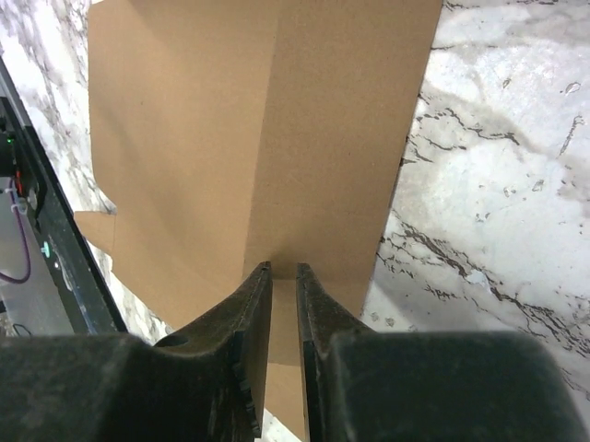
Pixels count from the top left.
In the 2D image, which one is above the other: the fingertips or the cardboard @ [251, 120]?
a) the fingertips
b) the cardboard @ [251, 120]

b

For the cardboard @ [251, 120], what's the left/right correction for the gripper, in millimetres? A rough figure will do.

18 millimeters left

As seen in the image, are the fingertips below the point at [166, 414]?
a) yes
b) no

b

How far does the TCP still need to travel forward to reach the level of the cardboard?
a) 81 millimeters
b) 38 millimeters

a

